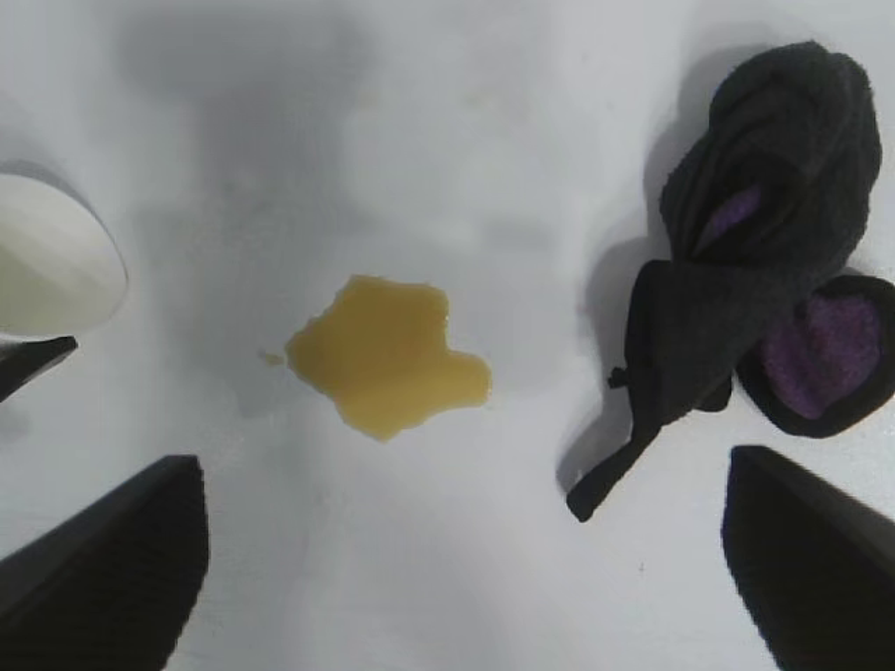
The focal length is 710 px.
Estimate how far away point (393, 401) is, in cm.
27.0
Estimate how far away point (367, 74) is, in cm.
25.8
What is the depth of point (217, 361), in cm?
28.8
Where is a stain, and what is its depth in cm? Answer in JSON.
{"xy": [374, 352], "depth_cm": 26.9}
